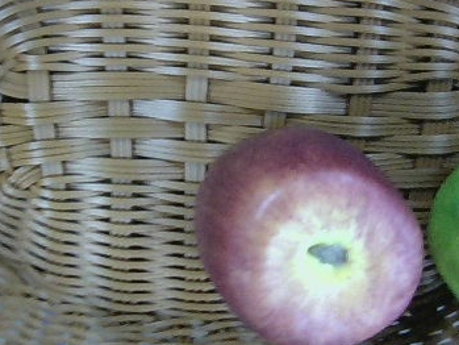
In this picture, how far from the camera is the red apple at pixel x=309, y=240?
About 18.1 centimeters.

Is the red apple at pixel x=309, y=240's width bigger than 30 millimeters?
Yes.

